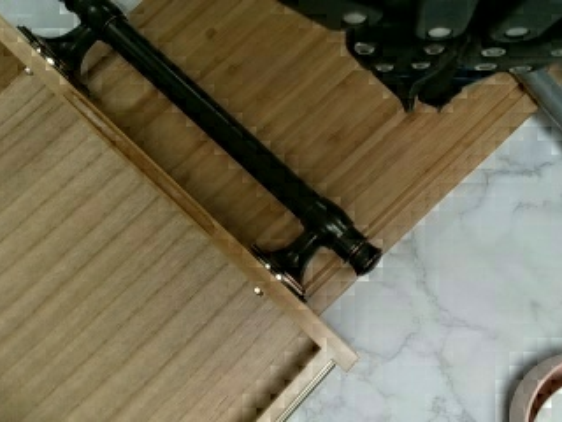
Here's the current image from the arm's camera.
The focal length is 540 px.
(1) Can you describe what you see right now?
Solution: I see a wooden drawer or box with a dark bar handle, next to a wooden board on a white marble-patterned surface, with part of my black gripper at the top.
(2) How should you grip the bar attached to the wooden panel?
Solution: Close the fingers around its middle, across its length.
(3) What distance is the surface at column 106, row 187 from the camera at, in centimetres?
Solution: 45.6
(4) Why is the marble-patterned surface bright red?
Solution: It isn't red; the marble-patterned surface is white with grey veins.
